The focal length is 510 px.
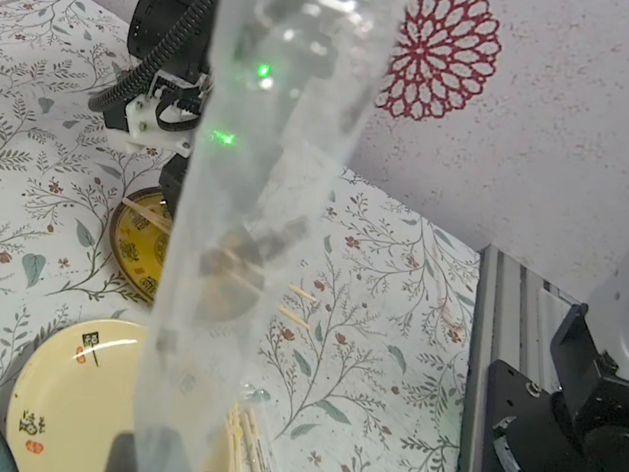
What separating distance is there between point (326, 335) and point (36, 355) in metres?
0.265

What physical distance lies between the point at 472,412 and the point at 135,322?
31.9 centimetres

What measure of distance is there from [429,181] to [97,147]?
0.453m

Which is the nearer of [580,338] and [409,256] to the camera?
[580,338]

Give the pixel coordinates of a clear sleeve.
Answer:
(277, 95)

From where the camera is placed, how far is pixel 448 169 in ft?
2.468

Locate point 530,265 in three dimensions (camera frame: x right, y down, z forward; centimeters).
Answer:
(26.2, 2.9, 78.5)

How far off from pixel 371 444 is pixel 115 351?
0.214m

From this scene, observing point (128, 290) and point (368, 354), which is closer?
point (128, 290)

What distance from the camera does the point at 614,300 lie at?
0.414 meters

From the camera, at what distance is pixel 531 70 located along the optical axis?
674 millimetres

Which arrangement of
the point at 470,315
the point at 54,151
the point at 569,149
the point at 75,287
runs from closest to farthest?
the point at 75,287 < the point at 54,151 < the point at 470,315 < the point at 569,149

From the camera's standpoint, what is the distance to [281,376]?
446 mm

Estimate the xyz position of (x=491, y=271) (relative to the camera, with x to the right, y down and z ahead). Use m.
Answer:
(0.200, 0.034, 0.724)

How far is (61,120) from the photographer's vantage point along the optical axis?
0.511 metres

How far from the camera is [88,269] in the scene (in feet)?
1.338

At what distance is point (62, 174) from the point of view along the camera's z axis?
1.511 ft

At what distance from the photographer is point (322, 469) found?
41.1 cm
